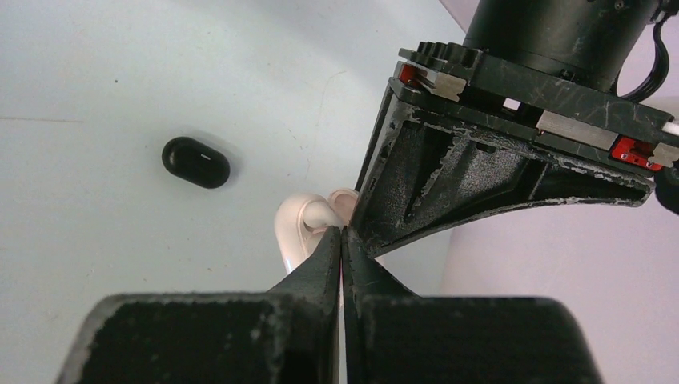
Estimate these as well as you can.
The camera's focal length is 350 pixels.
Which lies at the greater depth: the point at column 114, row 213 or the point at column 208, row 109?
My answer is the point at column 208, row 109.
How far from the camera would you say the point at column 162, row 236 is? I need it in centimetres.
Approximately 33.6 centimeters.
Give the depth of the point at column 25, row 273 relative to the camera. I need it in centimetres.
That's 27.0 centimeters.
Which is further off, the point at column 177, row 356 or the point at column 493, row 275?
That's the point at column 493, row 275.
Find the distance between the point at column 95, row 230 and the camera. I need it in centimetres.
Close to 29.8 centimeters.
